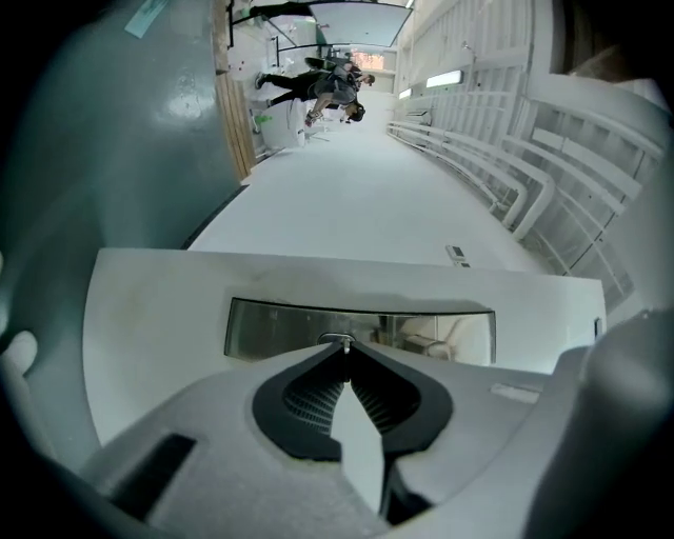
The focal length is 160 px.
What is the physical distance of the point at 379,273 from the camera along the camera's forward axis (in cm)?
16.8

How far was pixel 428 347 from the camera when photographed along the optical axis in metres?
0.134

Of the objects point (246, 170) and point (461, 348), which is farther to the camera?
point (246, 170)

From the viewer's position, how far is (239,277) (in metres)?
0.158

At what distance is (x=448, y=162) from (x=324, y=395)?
256.0cm

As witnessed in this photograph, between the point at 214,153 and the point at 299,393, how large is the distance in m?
1.570

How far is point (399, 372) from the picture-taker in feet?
0.217

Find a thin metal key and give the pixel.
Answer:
(345,340)

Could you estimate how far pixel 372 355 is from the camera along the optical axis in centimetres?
8.4

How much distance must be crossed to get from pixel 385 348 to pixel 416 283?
9.6 centimetres

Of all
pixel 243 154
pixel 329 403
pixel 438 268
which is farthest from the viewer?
pixel 243 154

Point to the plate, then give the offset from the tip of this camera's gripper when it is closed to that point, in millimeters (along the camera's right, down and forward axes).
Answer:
(275, 325), offset (-66, 0, 26)

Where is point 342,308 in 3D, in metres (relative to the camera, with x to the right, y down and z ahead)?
(0.004, 0.038, 0.145)

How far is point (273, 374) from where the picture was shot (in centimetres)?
6.7

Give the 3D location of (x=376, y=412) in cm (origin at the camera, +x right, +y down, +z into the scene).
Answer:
(2.4, 9.2, 7.9)

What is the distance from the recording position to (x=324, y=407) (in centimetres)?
8.3

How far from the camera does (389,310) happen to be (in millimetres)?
146

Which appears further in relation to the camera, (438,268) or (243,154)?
(243,154)

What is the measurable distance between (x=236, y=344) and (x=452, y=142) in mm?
2641
